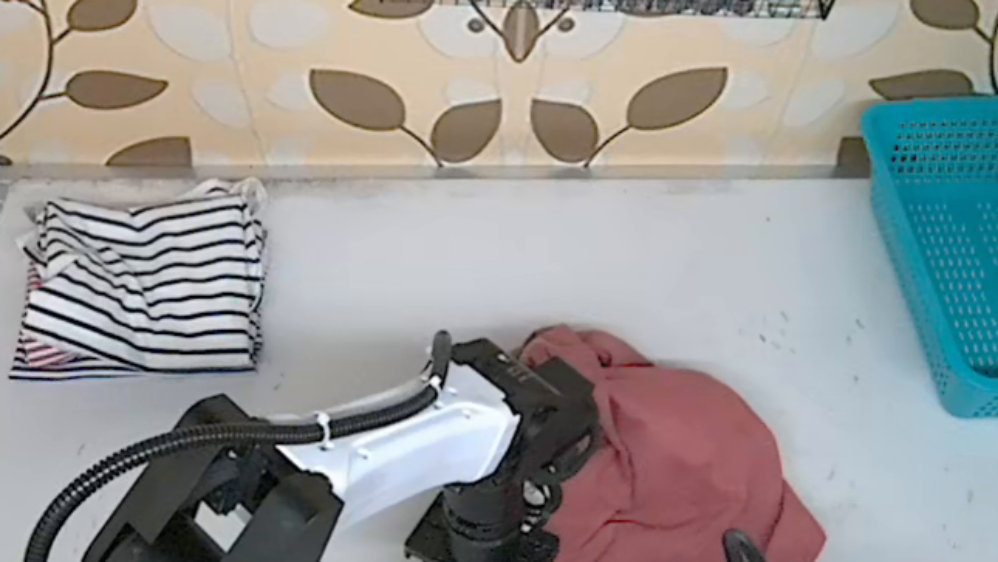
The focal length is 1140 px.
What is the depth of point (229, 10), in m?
1.102
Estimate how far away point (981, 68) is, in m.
1.163
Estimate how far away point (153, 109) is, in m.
1.201
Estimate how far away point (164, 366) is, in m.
1.029
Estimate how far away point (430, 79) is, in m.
1.169
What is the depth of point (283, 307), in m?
1.159
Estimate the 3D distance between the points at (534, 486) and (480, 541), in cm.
6.4
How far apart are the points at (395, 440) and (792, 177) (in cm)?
78.1
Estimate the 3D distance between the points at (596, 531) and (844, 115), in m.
0.546
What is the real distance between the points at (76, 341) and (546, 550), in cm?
45.7
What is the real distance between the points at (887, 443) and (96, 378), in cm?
73.3
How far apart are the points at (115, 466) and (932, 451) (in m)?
0.812
